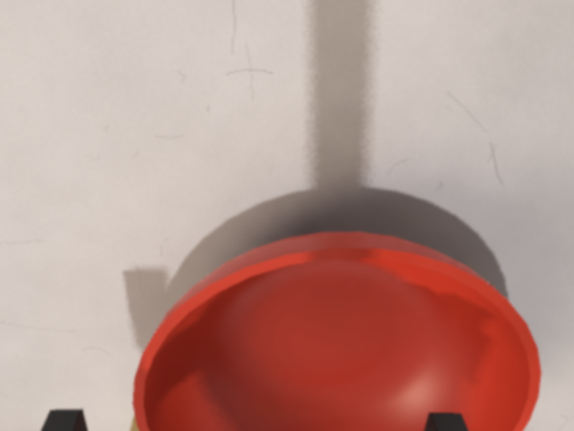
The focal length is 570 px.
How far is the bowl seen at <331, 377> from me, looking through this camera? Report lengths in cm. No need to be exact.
20 centimetres
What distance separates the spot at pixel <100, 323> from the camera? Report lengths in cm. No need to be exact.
19 centimetres
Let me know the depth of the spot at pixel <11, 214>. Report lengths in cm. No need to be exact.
16 centimetres
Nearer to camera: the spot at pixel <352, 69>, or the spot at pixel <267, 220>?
The spot at pixel <352, 69>
